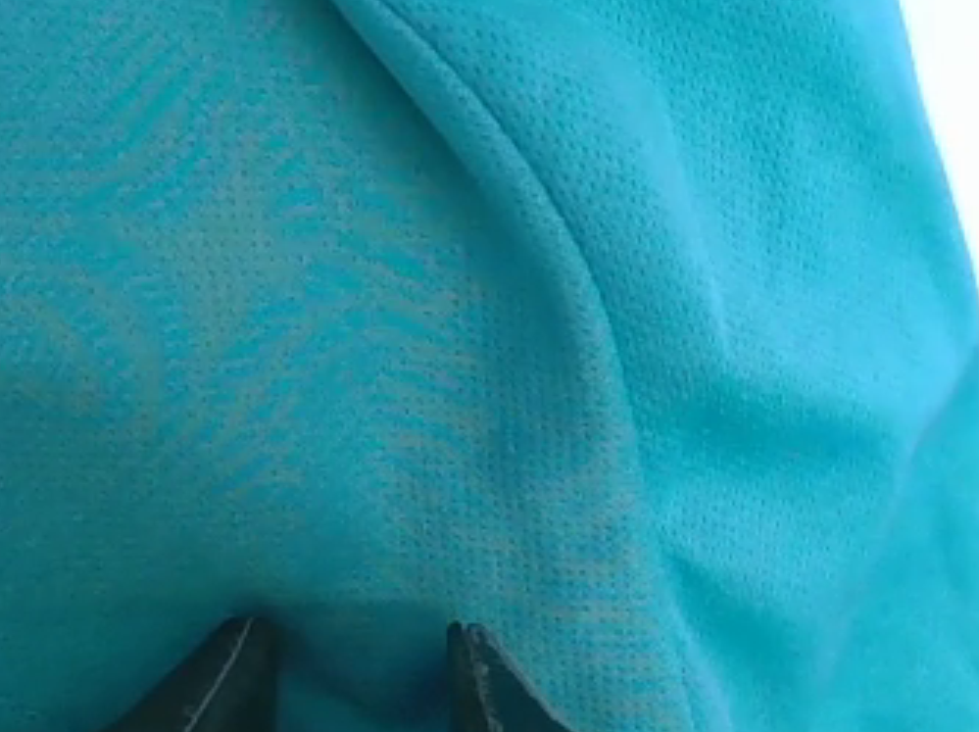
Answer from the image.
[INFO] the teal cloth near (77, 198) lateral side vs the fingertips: left
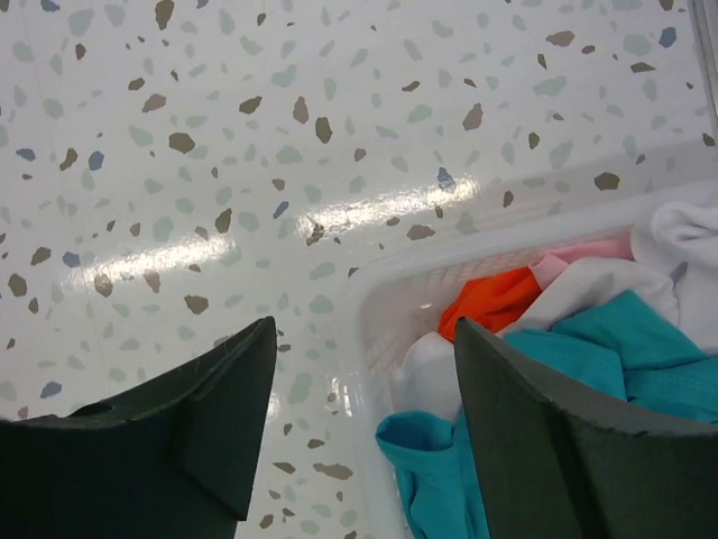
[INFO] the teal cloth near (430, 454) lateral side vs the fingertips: right
